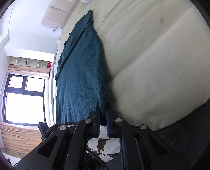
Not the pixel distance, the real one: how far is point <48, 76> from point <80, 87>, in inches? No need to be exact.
101
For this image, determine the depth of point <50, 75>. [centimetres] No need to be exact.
187
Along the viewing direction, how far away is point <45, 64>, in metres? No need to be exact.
2.06
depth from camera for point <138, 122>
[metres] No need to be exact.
0.09
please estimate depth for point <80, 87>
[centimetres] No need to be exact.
19
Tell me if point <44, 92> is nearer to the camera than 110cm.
No
